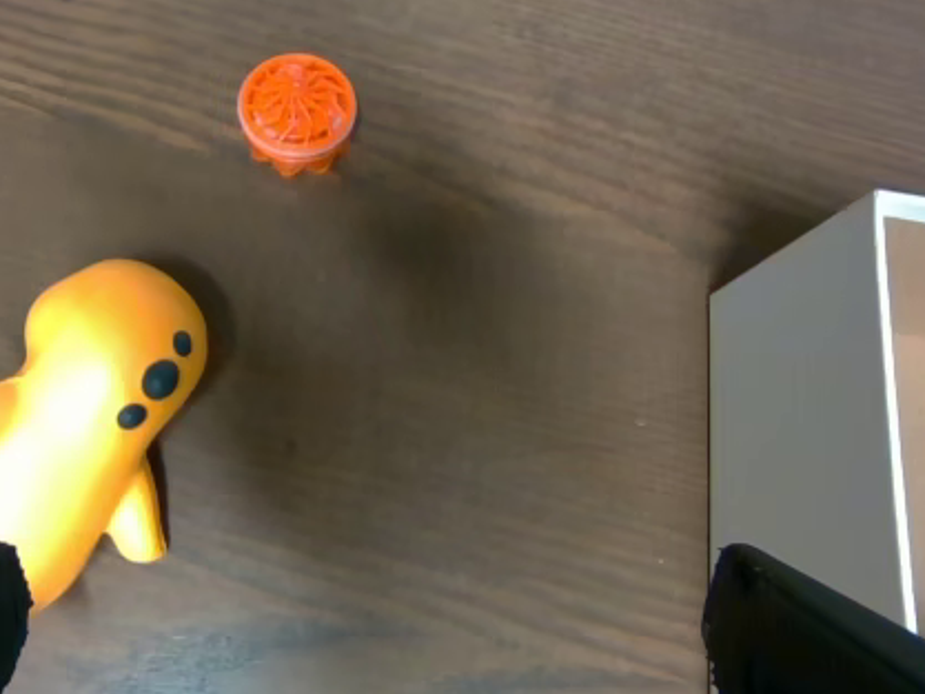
> If the wrist camera rolled 180 degrees about its lens axis, on which side of the yellow figure toy would the small round orange ridged cap seen at 298,94 appear, right or left?
[A] right
[B] left
[B]
> If the camera image were mistakenly flipped horizontally, would the yellow figure toy appear to the left or right of the gripper?
[A] left
[B] right
[B]
